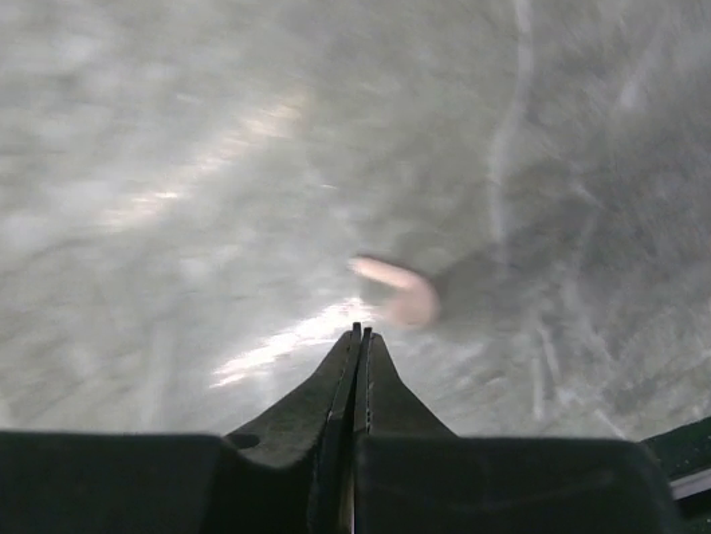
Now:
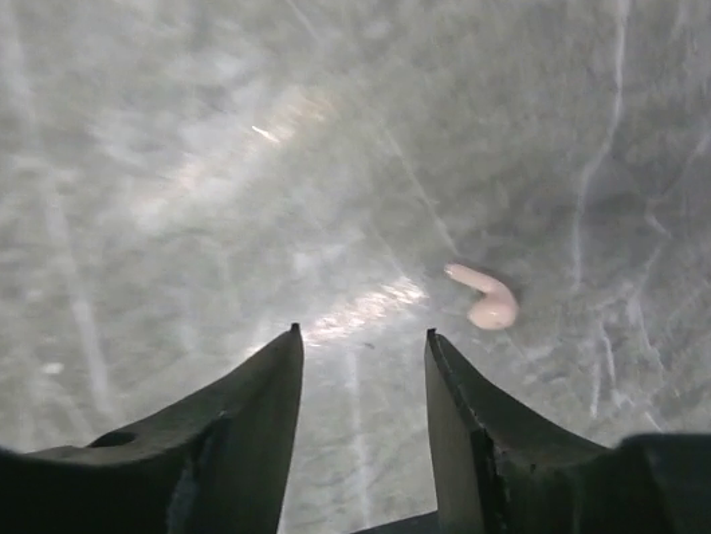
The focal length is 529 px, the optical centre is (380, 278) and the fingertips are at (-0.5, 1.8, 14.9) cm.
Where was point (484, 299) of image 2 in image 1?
[401, 295]
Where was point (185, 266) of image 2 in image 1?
[65, 284]
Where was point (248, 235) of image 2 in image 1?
[129, 243]
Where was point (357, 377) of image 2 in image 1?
[276, 393]
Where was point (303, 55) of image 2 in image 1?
[160, 28]
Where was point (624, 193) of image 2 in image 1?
[543, 160]
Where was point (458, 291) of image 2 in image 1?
[370, 288]
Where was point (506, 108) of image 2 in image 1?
[397, 70]
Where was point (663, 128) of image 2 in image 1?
[579, 78]
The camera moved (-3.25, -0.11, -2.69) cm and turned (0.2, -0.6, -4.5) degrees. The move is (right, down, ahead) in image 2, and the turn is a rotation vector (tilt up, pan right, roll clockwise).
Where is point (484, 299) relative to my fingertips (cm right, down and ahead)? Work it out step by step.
Match in image 1: (401, 295)
Lens distortion: small
With the camera's turn undone = (401, 295) rotated by (-0.2, 0.6, 4.5) degrees = (405, 299)
Disparity in x = 405 - 484 = -79 px
Pixels from centre = 405 - 380 = 25 px
Depth = (focal length * move right - pixels from centre * move ahead) / disparity = (529 * (-3.25) - 25 * (-2.69)) / (-79) = (-1719.25 - (-67.25)) / (-79) = -1652 / (-79) = 20.9 cm
Right of the camera = (x - centre x) * depth / focal length = (484 - 380) * 20.9 / 529 = 4.1 cm
Down from the camera = (y - centre y) * depth / focal length = (299 - 278) * 20.9 / 529 = 0.8 cm
From the fingertips = (right, down, depth) - fingertips = (4.1, 0.8, 20.9) - (-0.5, 1.8, 14.9) = (4.6, -1.0, 6.0) cm
Would closing now pinch that exact spot? no
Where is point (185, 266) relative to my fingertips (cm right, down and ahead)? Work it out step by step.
Match in image 1: (65, 284)
Lens distortion: small
With the camera's turn undone = (65, 284) rotated by (-0.2, 0.6, 4.5) degrees = (73, 261)
Disparity in x = 73 - 185 = -112 px
Pixels from centre = 73 - 380 = -307 px
Depth = (focal length * move right - pixels from centre * move ahead) / disparity = (529 * (-3.25) - (-307) * (-2.69)) / (-112) = (-1719.25 - 825.83) / (-112) = -2545.08 / (-112) = 22.7 cm
Right of the camera = (x - centre x) * depth / focal length = (185 - 380) * 22.7 / 529 = -8.4 cm
Down from the camera = (y - centre y) * depth / focal length = (266 - 278) * 22.7 / 529 = -0.5 cm
From the fingertips = (right, down, depth) - fingertips = (-8.4, -0.5, 22.7) - (-0.5, 1.8, 14.9) = (-7.9, -2.3, 7.8) cm
Would closing now pinch that exact spot? no
